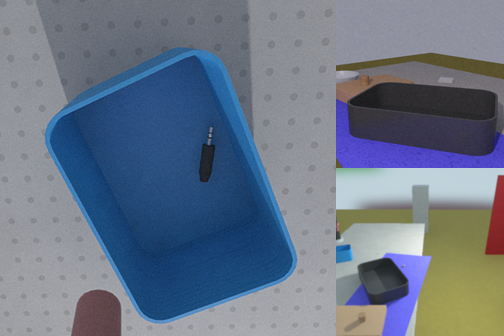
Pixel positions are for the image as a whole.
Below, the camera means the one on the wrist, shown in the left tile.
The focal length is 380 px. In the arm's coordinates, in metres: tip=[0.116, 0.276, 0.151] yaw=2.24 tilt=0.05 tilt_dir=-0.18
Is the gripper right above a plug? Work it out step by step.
Plug: pixel (206, 157)
Spot straight below the gripper: (175, 144)
Offset right in the picture ~ 0.021 m
Offset up in the picture ~ -0.007 m
Picture right, in the arm's axes = (cos(yaw), sin(yaw)) = (cos(2.24), sin(2.24)) = (-0.620, 0.784)
Picture up, in the arm's axes = (-sin(yaw), cos(yaw)) = (-0.784, -0.620)
Move = offset right * picture right + offset up * picture up = 0.021 * (-0.620, 0.784) + (-0.007) * (-0.784, -0.620) = (-0.008, 0.021) m
New position = tip + move = (0.116, 0.276) + (-0.008, 0.021) = (0.108, 0.297) m
Length of the move = sqrt((-0.008)**2 + 0.021**2) = 0.022 m
Lined up (within 0.02 m)? 0.022 >= 0.02, so no
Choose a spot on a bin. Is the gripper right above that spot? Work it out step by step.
Bin: pixel (161, 192)
Spot straight below the gripper: (175, 144)
Offset right in the picture ~ -0.009 m
Offset up in the picture ~ -0.037 m
Picture right, in the arm's axes = (cos(yaw), sin(yaw)) = (cos(2.24), sin(2.24)) = (-0.620, 0.784)
Picture up, in the arm's axes = (-sin(yaw), cos(yaw)) = (-0.784, -0.620)
Move = offset right * picture right + offset up * picture up = -0.009 * (-0.620, 0.784) + (-0.037) * (-0.784, -0.620) = (0.035, 0.016) m
New position = tip + move = (0.116, 0.276) + (0.035, 0.016) = (0.151, 0.292) m
Length of the move = sqrt(0.035**2 + 0.016**2) = 0.038 m
Lined up (within 0.02 m)? 0.038 >= 0.02, so no
